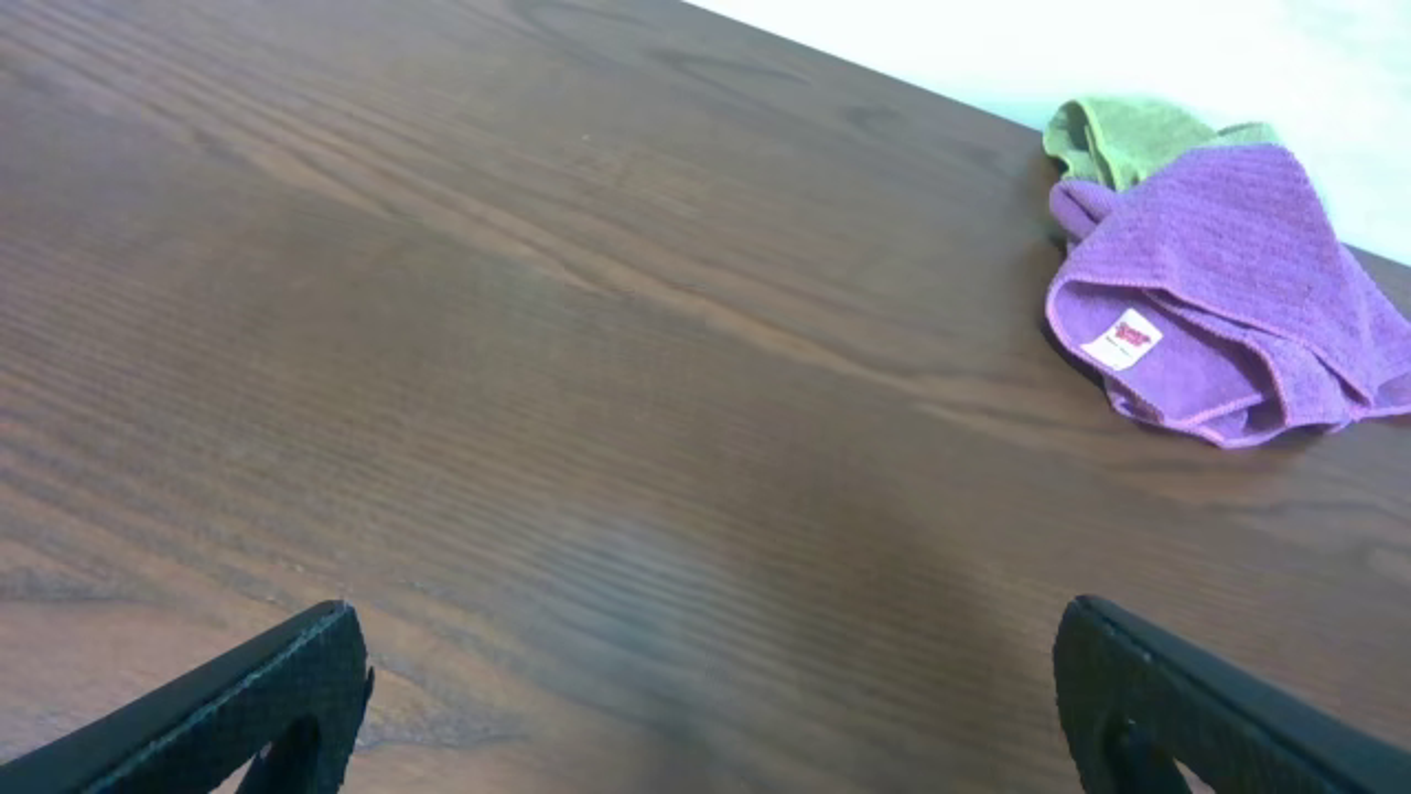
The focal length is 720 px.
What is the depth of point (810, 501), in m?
0.271
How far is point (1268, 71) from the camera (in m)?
0.497
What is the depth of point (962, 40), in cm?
53.2
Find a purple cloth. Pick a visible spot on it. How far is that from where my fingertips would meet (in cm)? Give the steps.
Where the fingertips would meet: at (697, 656), depth: about 9.5 cm
Purple cloth: at (1207, 250), depth: about 35.2 cm
Ahead = object depth - fingertip depth = 35.2 - 9.5 = 25.7 cm
Right of the fingertips: about 25.2 cm
Down from the fingertips: about -10.6 cm
Total distance = sqrt(ahead^2 + right^2 + down^2) = sqrt(25.7^2 + 25.2^2 + (-10.6)^2) = 37.5 cm
